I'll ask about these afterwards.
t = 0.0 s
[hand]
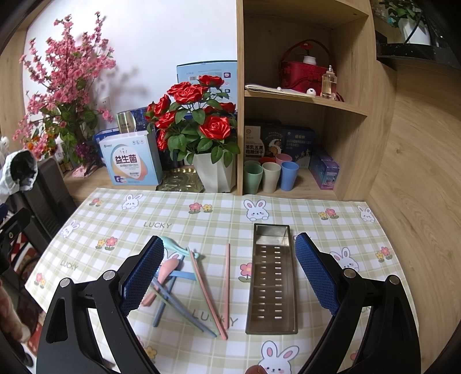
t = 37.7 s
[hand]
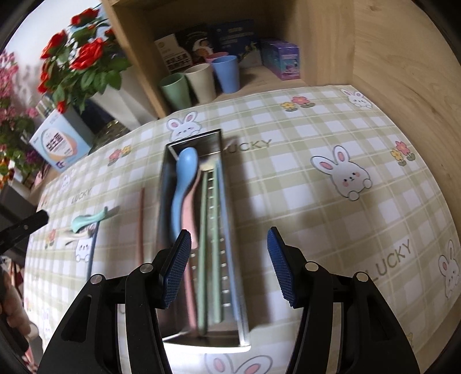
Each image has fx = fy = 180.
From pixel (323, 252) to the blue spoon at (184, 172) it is 217 mm.
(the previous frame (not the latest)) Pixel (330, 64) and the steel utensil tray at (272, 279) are 855 mm apart.
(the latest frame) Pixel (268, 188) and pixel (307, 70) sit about 407 mm from each other.
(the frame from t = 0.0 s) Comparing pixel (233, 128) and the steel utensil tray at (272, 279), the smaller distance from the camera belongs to the steel utensil tray at (272, 279).
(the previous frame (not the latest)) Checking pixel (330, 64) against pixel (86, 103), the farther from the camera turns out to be pixel (86, 103).
